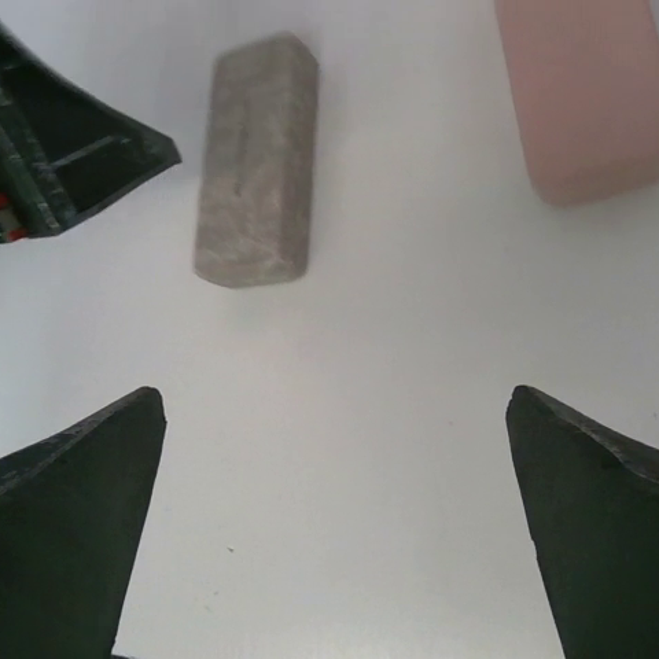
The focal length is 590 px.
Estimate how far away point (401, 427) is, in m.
0.31
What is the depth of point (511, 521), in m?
0.28
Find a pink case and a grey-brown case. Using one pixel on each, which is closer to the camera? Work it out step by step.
Pink case: pixel (585, 89), depth ≈ 28.1 cm
Grey-brown case: pixel (256, 165), depth ≈ 35.9 cm
Depths: 28.1 < 35.9
Closer to the camera: pink case
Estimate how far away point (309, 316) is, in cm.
35.7
